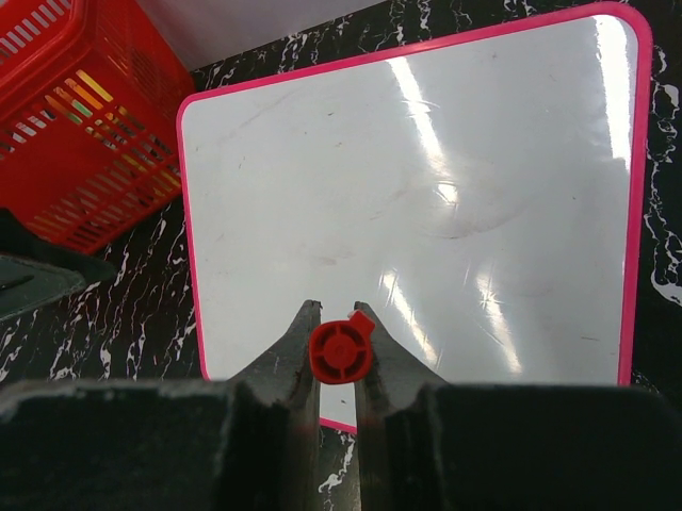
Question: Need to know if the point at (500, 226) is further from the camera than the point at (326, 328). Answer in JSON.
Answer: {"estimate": true}

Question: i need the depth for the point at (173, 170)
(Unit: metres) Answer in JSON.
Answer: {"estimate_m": 0.562}

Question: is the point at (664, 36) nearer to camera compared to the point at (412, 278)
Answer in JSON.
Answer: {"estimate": false}

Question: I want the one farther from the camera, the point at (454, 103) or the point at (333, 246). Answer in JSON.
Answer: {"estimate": "point at (333, 246)"}

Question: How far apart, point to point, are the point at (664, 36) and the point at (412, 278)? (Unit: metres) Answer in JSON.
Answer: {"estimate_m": 0.354}

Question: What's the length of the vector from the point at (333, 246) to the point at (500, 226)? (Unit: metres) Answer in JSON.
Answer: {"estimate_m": 0.120}

